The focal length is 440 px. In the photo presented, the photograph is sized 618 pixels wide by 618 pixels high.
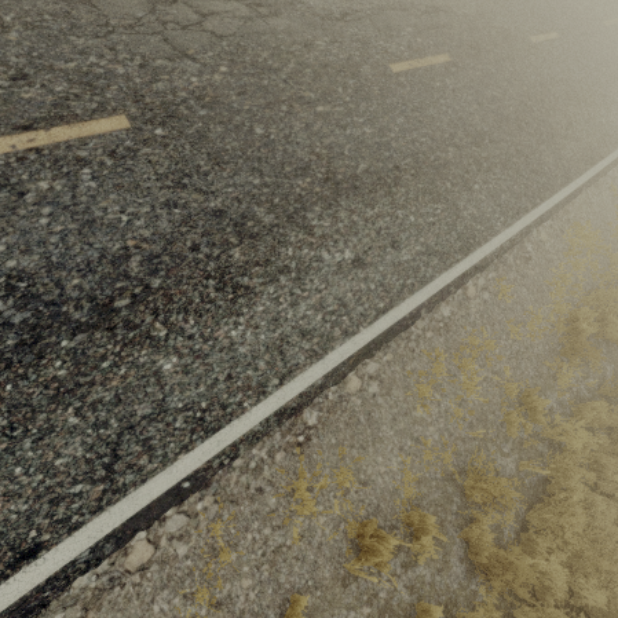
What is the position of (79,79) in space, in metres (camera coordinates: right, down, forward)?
(-2.64, -2.64, 4.74)

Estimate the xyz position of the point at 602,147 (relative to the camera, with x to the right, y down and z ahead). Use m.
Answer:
(7.32, -4.09, 11.53)

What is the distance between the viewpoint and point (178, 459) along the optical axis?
164 inches

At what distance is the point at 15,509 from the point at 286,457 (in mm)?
2554

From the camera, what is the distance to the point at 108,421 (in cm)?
391

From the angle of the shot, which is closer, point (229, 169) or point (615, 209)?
point (229, 169)

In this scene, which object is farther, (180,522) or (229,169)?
(229,169)

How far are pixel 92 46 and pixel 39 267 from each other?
2969mm

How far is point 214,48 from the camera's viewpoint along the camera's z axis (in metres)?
5.94

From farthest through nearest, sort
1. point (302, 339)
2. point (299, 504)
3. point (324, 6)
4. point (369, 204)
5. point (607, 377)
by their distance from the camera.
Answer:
point (607, 377) > point (324, 6) > point (369, 204) > point (302, 339) > point (299, 504)

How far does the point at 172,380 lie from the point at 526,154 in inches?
342

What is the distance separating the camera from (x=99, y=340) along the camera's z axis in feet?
13.3

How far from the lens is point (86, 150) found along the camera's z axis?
14.8ft

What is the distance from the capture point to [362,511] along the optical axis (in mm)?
5161

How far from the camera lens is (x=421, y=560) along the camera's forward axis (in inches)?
200

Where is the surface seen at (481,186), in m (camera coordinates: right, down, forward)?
(3.09, -2.25, 8.18)

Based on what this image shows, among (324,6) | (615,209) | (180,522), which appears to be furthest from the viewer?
(615,209)

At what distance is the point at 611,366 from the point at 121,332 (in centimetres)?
872

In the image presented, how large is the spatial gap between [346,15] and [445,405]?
6.90 m

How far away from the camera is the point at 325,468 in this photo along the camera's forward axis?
509 centimetres

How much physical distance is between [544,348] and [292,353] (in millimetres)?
4972

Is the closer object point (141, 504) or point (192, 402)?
point (141, 504)

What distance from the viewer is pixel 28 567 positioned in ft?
11.0
